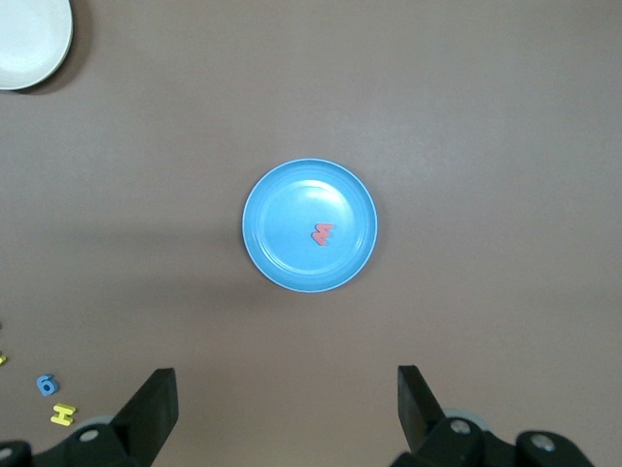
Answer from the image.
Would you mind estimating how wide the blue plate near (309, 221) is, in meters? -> Roughly 0.196 m
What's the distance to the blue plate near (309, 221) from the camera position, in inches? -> Roughly 22.3 in
